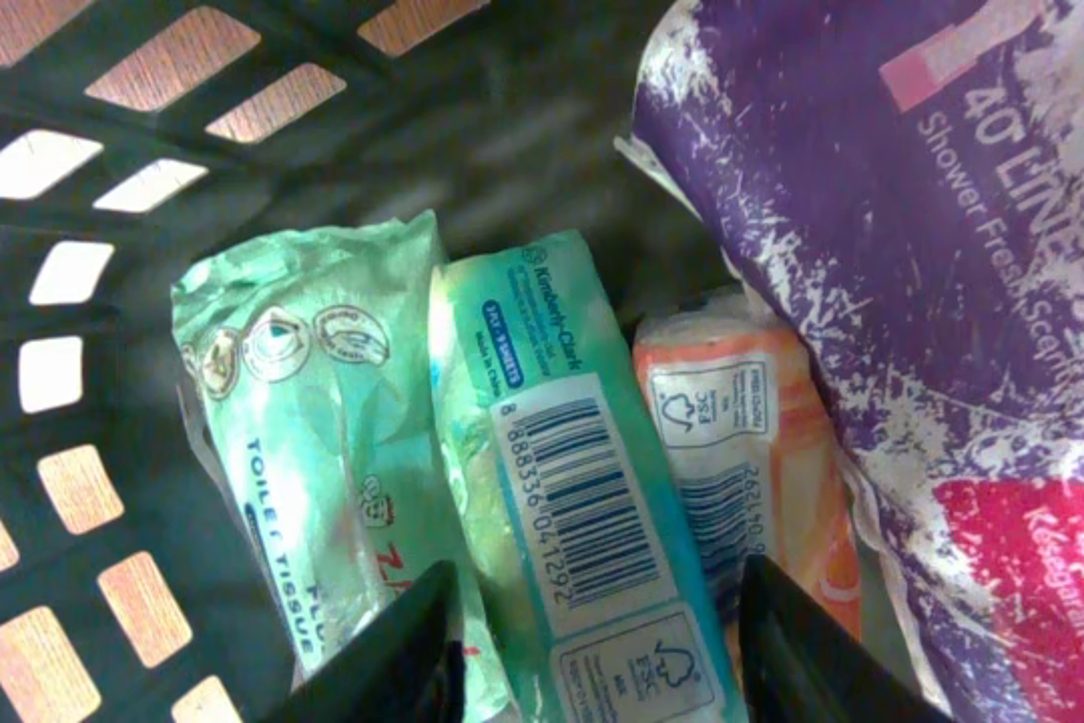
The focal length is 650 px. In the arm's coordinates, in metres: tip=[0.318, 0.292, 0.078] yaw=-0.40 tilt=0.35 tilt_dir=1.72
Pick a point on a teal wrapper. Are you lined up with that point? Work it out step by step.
Teal wrapper: pixel (601, 613)
Spot straight below the gripper: (600, 594)
Offset right in the image: about 0.001 m
Offset up in the image: about 0.002 m
Image right, in the arm's axes = (cos(yaw), sin(yaw)) = (cos(-0.40), sin(-0.40)) = (0.921, -0.389)
Image up, in the arm's axes = (-sin(yaw), cos(yaw)) = (0.389, 0.921)
Move = offset right * image right + offset up * image up = 0.001 * (0.921, -0.389) + 0.002 * (0.389, 0.921) = (0.002, 0.001) m
New position = tip + move = (0.318, 0.292) + (0.002, 0.001) = (0.320, 0.293) m
Distance to move = sqrt(0.002^2 + 0.001^2) = 0.002 m
Lined up (within 0.02 m)? 0.002 < 0.02, so yes
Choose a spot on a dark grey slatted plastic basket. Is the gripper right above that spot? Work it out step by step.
Dark grey slatted plastic basket: pixel (468, 127)
Spot straight below the gripper: (600, 594)
Offset right in the image: about -0.040 m
Offset up in the image: about 0.076 m
Image right, in the arm's axes = (cos(yaw), sin(yaw)) = (cos(-0.40), sin(-0.40)) = (0.921, -0.389)
Image up, in the arm's axes = (-sin(yaw), cos(yaw)) = (0.389, 0.921)
Move = offset right * image right + offset up * image up = -0.040 * (0.921, -0.389) + 0.076 * (0.389, 0.921) = (-0.007, 0.086) m
New position = tip + move = (0.318, 0.292) + (-0.007, 0.086) = (0.311, 0.378) m
Distance to move = sqrt((-0.007)^2 + 0.086^2) = 0.086 m
Lined up (within 0.02 m)? 0.086 >= 0.02, so no
